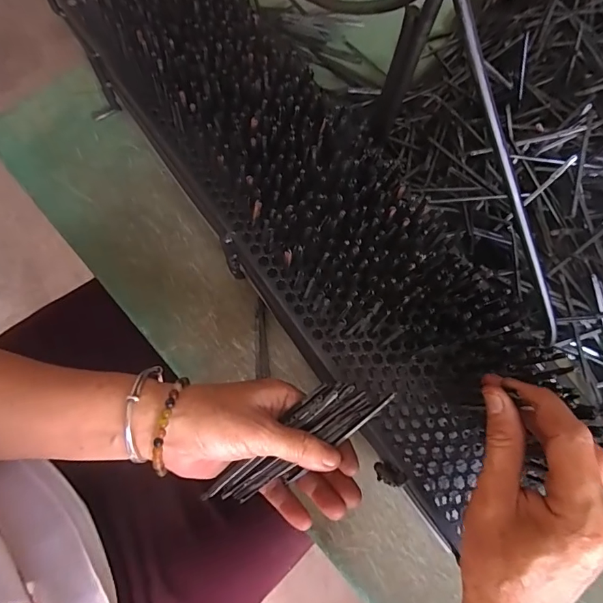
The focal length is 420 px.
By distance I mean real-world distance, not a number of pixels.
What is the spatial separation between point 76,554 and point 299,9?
0.571 m

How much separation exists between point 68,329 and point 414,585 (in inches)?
17.08

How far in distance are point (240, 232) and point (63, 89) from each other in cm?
30.2

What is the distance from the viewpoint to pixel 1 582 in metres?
0.252

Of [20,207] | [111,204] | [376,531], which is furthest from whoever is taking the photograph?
[20,207]

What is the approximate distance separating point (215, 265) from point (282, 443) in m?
0.206

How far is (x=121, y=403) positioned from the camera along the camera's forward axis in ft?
0.892

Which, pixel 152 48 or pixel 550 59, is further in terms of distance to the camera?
pixel 550 59

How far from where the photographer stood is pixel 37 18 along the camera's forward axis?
4.318 feet

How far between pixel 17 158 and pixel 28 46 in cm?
124.2

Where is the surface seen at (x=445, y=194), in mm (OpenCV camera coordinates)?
(138, -103, 397)

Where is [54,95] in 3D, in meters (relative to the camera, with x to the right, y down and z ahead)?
(-0.264, -0.221, 0.455)

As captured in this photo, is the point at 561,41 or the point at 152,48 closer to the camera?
the point at 152,48

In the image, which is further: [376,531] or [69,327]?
[69,327]

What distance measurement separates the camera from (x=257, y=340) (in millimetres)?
398

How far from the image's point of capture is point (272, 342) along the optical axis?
39.8 centimetres

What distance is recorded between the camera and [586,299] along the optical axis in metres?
0.374

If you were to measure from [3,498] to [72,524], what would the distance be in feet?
0.174

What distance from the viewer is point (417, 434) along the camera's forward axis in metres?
0.310

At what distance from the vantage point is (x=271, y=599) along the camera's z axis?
0.896 meters

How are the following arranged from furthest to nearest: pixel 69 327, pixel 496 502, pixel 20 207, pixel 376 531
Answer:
pixel 20 207 → pixel 69 327 → pixel 376 531 → pixel 496 502

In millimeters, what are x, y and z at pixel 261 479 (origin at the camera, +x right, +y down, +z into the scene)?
(-26, 118, 289)

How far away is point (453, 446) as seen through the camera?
0.305 meters
